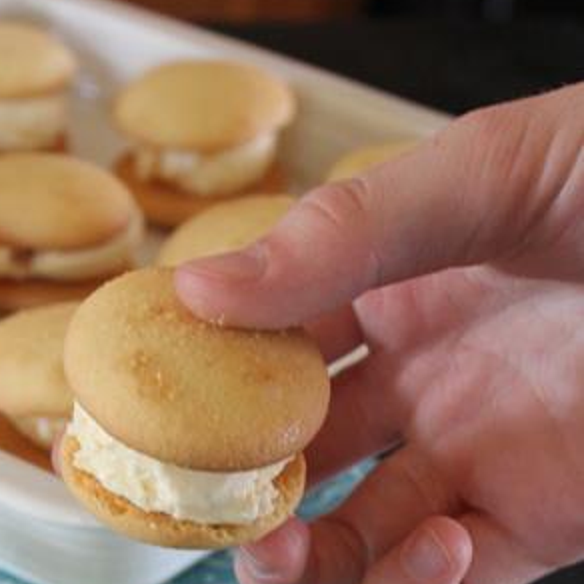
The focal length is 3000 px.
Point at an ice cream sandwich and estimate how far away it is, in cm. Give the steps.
Location: (187, 417)
Edges: (75, 315), (291, 513)
Span in pixels = sqrt((291 - 75)^2 + (513 - 315)^2) = 293 px
True span ≈ 6.2 cm
Distance = focal length * true span / span in pixels = 3000 * 6.2 / 293 = 63.5 cm
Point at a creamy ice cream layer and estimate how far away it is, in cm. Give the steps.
Location: (173, 479)
Edges: (79, 453), (273, 509)
Span in pixels = sqrt((273 - 79)^2 + (509 - 453)^2) = 202 px
True span ≈ 4.4 cm
Distance = focal length * true span / span in pixels = 3000 * 4.4 / 202 = 65.3 cm
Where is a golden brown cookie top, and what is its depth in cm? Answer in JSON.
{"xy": [41, 201], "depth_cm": 90.0}
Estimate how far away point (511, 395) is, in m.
0.73
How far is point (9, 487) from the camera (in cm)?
74.7
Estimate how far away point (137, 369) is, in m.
0.63
